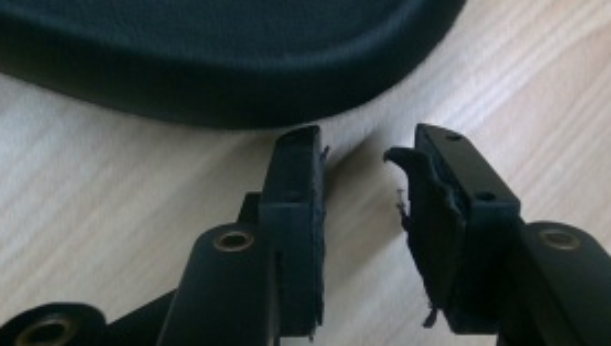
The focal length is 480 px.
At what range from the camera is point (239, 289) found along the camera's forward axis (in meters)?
0.062

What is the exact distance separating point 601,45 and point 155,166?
0.115 m

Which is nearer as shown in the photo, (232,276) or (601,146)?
(232,276)

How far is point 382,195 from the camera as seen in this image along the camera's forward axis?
0.112 meters

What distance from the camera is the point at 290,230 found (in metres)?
0.072

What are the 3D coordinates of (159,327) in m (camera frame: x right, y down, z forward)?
(-0.019, 0.021, 0.065)

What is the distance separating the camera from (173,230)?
0.347ft

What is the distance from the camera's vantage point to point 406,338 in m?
0.113

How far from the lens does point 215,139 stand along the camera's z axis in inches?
4.21

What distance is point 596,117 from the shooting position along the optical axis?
120 mm

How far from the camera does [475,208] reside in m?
0.071

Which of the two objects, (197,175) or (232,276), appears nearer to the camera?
(232,276)

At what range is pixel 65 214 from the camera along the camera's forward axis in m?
0.103

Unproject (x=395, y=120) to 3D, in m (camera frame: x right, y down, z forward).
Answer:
(0.022, -0.013, 0.113)

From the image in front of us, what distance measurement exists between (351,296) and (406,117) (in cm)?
4.4

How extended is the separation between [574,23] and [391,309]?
87mm

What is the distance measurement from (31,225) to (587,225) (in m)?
0.131

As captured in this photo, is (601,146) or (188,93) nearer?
(188,93)

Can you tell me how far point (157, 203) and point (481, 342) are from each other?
0.084 m

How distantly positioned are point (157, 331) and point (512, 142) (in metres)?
0.093

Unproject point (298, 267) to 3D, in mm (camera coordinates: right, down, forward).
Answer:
(-1, 15, 74)
